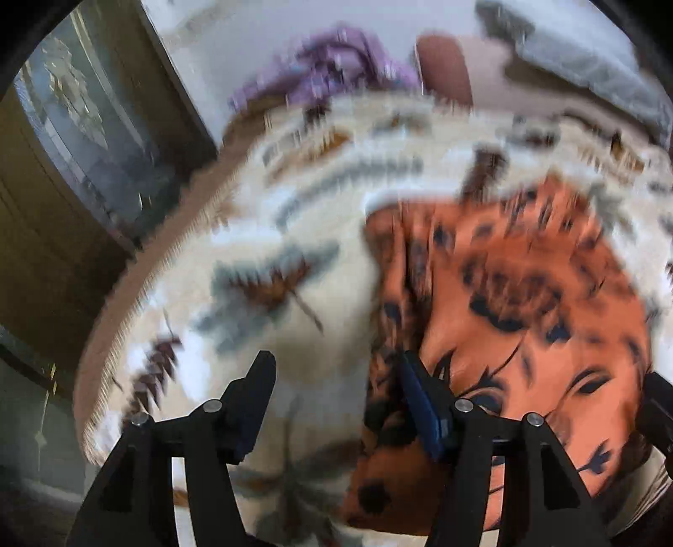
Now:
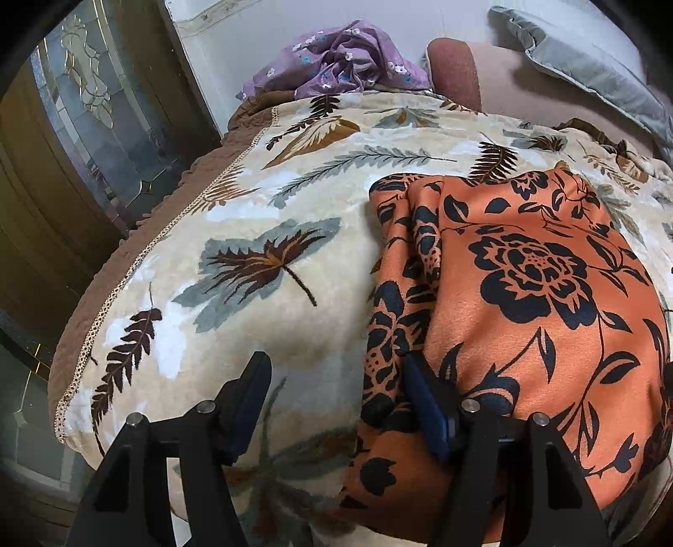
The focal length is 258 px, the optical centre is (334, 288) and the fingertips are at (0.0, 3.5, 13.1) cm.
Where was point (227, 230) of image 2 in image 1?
[233, 254]
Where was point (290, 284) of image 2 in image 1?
[297, 308]
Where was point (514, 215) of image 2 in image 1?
[500, 238]
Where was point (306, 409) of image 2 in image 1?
[319, 423]
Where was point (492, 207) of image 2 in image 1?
[480, 231]
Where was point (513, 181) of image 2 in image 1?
[502, 203]
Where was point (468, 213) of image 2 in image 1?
[458, 238]
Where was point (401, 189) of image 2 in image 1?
[397, 218]
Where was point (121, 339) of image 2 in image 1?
[143, 364]
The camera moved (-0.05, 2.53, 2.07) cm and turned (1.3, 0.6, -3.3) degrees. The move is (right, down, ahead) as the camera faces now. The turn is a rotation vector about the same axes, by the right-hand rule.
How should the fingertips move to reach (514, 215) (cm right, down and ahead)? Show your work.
Same point in image 1: (500, 238)
Lens distortion: too large to triangulate
Depth by eye ≈ 15.2 cm
Right of the camera ≈ 13.4 cm
Down from the camera ≈ -5.5 cm
Offset = (right, down, depth) − fingertips = (13.4, -5.5, 15.2) − (0.0, 3.5, 13.1) = (13.4, -9.0, 2.1) cm
Between the fingers? no
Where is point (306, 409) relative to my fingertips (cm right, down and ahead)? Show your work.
Same point in image 1: (319, 423)
Lens distortion: too large to triangulate
Depth by eye ≈ 13.9 cm
Right of the camera ≈ -1.7 cm
Down from the camera ≈ 7.1 cm
Offset = (right, down, depth) − fingertips = (-1.7, 7.1, 13.9) − (0.0, 3.5, 13.1) = (-1.7, 3.6, 0.8) cm
Between the fingers? no
